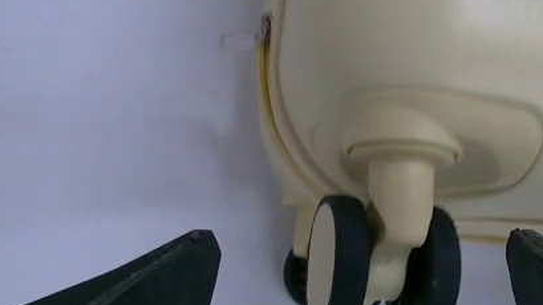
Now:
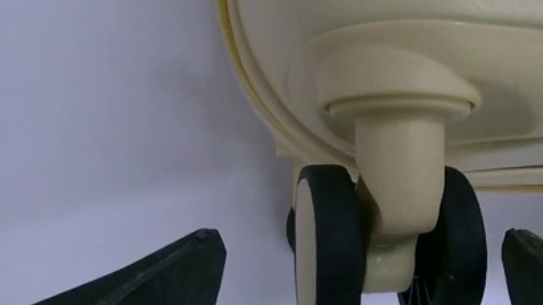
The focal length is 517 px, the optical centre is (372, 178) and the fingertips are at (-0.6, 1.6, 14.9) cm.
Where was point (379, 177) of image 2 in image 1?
[385, 201]
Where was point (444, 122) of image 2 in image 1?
[434, 166]
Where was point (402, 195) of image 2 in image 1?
[402, 215]
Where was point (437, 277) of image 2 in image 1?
[423, 285]
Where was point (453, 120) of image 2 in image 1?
[440, 166]
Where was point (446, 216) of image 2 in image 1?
[432, 237]
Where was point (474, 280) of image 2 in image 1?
[448, 297]
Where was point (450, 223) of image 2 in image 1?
[435, 241]
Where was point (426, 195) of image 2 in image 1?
[420, 217]
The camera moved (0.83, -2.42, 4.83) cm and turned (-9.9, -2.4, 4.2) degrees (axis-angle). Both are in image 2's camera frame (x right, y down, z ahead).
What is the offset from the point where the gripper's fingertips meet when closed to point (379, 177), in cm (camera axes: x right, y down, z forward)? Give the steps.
In image 1: (385, 201)
Lens distortion: small
Without the rotation = (385, 201) rotated by (9.9, 2.4, -4.2) degrees = (405, 109)
Shift in y = 109 - 177 = -68 px
Pixels from centre = 109 - 178 = -69 px
Depth = (focal length * move down - pixels from centre * move ahead) / shift = (517 * (-2.42) - (-69) * 4.83) / (-68) = (-1251.14 - (-333.27)) / (-68) = -917.87 / (-68) = 13.5 cm
Right of the camera = (x - centre x) * depth / focal length = (379 - 372) * 13.5 / 517 = 0.2 cm
Down from the camera = (y - centre y) * depth / focal length = (177 - 178) * 13.5 / 517 = 0.0 cm
From the fingertips = (right, down, depth) - fingertips = (0.2, 0.0, 13.5) - (-0.6, 1.6, 14.9) = (0.8, -1.6, -1.4) cm
Between the fingers? no
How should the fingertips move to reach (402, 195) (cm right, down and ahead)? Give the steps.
In image 1: (402, 215)
Lens distortion: small
Without the rotation = (402, 215) rotated by (9.9, 2.4, -4.2) degrees = (423, 122)
Shift in y = 122 - 195 = -73 px
Pixels from centre = 122 - 178 = -56 px
Depth = (focal length * move down - pixels from centre * move ahead) / shift = (517 * (-2.42) - (-56) * 4.83) / (-73) = (-1251.14 - (-270.48)) / (-73) = -980.66 / (-73) = 13.4 cm
Right of the camera = (x - centre x) * depth / focal length = (402 - 372) * 13.4 / 517 = 0.8 cm
Down from the camera = (y - centre y) * depth / focal length = (195 - 178) * 13.4 / 517 = 0.4 cm
From the fingertips = (right, down, depth) - fingertips = (0.8, 0.4, 13.4) - (-0.6, 1.6, 14.9) = (1.4, -1.2, -1.5) cm
Between the fingers? no
